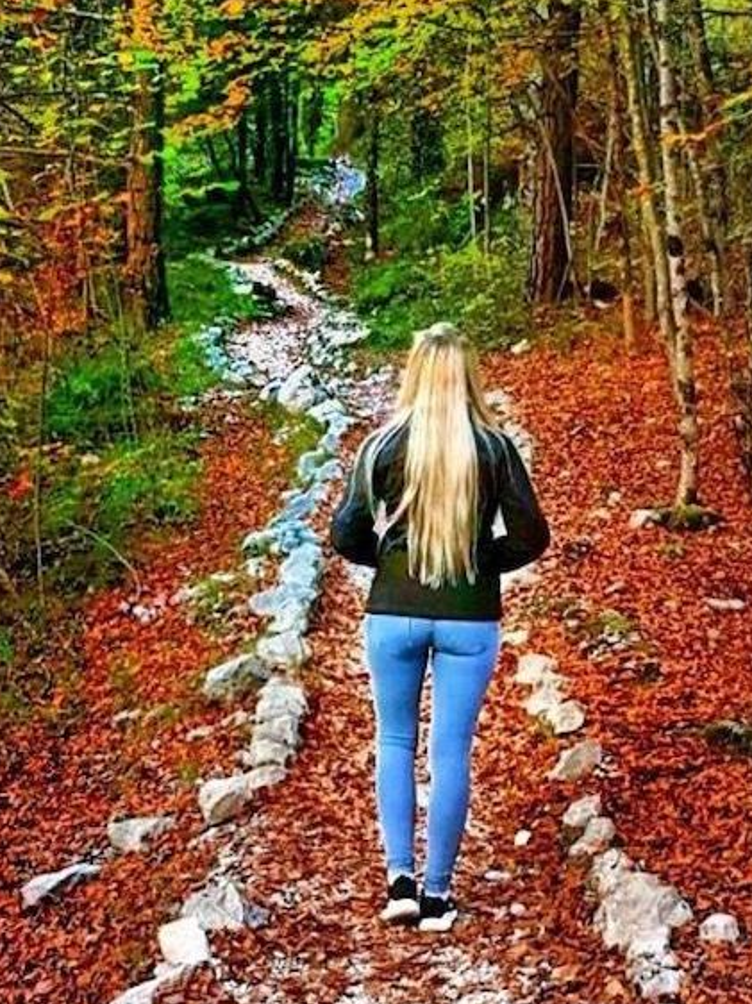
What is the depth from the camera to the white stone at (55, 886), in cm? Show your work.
Edges: (19, 904), (95, 862)
True span across the line of sight: about 38.6 cm
Span in pixels = sqrt((95 - 19)^2 + (904 - 862)^2) = 87 px
Focal length: about 1280 px
Distance = focal length * true span / span in pixels = 1280 * 38.6 / 87 = 567.9 cm
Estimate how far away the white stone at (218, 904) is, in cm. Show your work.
Edges: (178, 913), (268, 913)
True span across the line of sight: about 34.6 cm
Span in pixels = 268 - 178 = 90 px
Distance = focal length * true span / span in pixels = 1280 * 34.6 / 90 = 492.1 cm
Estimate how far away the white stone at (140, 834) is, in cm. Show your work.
Edges: (107, 831), (173, 822)
True span across the line of sight: about 31.1 cm
Span in pixels = sqrt((173 - 107)^2 + (831 - 822)^2) = 67 px
Distance = focal length * true span / span in pixels = 1280 * 31.1 / 67 = 594.1 cm
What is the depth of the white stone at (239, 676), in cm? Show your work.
Edges: (202, 693), (266, 662)
True span across the line of sight: about 40.9 cm
Span in pixels = sqrt((266 - 202)^2 + (693 - 662)^2) = 71 px
Distance = focal length * true span / span in pixels = 1280 * 40.9 / 71 = 737.4 cm
